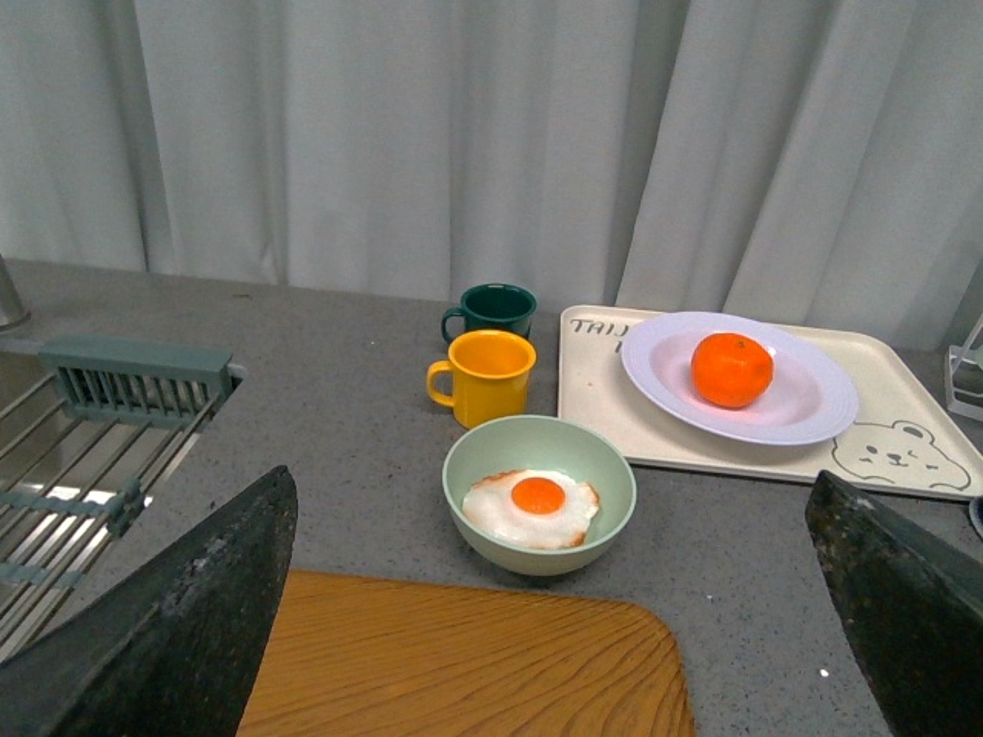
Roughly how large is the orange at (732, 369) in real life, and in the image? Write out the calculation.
Physical size ≈ 7.0 cm
Edge pixels: (732, 333), (732, 407)
Size in pixels = 407 − 333 = 74 px
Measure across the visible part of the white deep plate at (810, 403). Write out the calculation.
Physical size ≈ 22.7 cm
Edge pixels: (624, 344), (856, 413)
Size in pixels = √((856 − 624)² + (413 − 344)²) = 242 px
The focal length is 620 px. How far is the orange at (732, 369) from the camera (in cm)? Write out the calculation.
Distance = focal length × physical size ÷ size in pixels = 620 × 7.0 ÷ 74 = 58.6 cm
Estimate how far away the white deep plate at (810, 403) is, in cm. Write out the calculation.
Distance = focal length × physical size ÷ size in pixels = 620 × 22.7 ÷ 242 = 58.2 cm
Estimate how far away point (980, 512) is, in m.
0.500
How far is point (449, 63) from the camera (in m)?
0.620
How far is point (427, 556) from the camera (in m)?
0.434
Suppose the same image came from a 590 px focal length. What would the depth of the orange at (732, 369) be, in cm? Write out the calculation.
Distance = focal length × physical size ÷ size in pixels = 590 × 7.0 ÷ 74 = 55.8 cm
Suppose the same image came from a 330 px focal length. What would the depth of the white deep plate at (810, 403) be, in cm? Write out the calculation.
Distance = focal length × physical size ÷ size in pixels = 330 × 22.7 ÷ 242 = 31.0 cm
